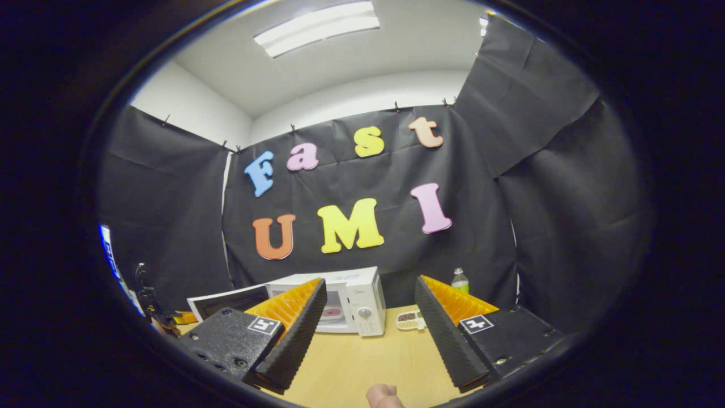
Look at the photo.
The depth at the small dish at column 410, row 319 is 54.0 cm.
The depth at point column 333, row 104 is 161.0 cm.
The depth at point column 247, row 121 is 177.5 cm.
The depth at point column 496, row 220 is 78.2 cm.
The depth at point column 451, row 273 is 78.0 cm.
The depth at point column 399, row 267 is 84.8 cm.
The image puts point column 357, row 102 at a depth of 155.5 cm.
